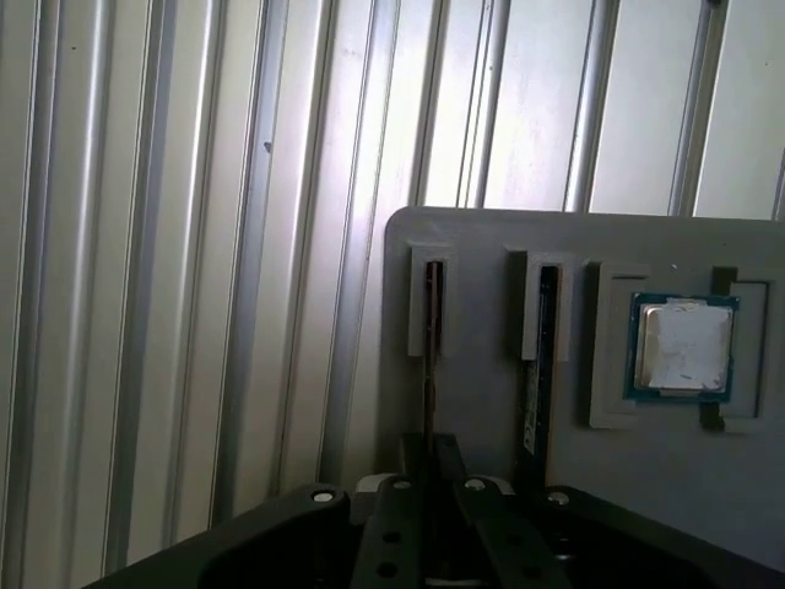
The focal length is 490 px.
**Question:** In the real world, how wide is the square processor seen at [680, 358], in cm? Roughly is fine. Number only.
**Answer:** 4

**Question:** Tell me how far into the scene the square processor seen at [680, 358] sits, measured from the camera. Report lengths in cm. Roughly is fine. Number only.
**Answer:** 17

